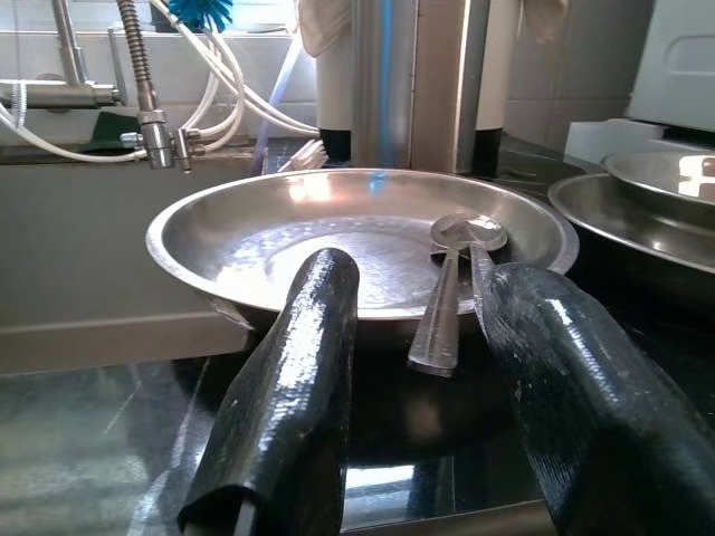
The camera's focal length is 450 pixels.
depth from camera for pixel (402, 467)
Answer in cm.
12.3 cm
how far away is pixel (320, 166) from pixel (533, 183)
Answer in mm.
193 mm
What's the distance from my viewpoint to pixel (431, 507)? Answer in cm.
11.2 cm
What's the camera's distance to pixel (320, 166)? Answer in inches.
16.5 in
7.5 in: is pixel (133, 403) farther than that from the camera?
no
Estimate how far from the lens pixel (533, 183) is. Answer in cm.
39.9 cm
